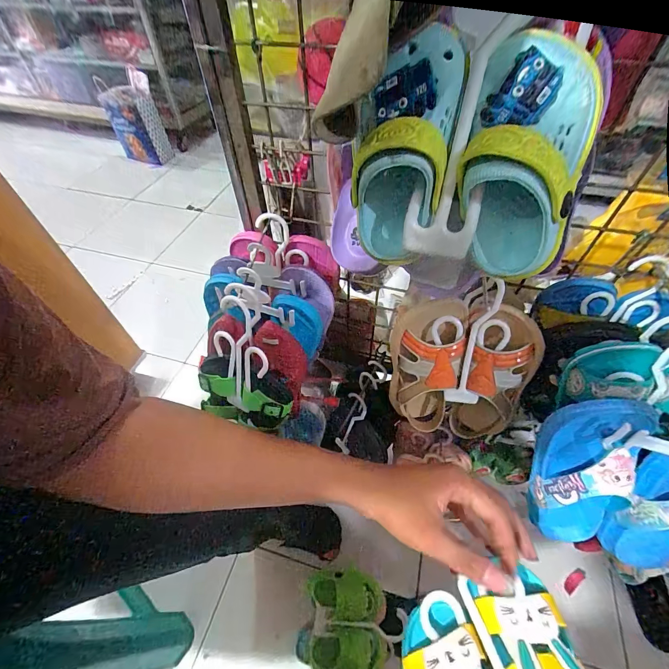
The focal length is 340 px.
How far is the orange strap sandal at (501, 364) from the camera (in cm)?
41.8
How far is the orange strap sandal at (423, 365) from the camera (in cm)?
43.5
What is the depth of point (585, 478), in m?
0.320
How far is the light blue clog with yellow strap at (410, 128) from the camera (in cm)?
19.7
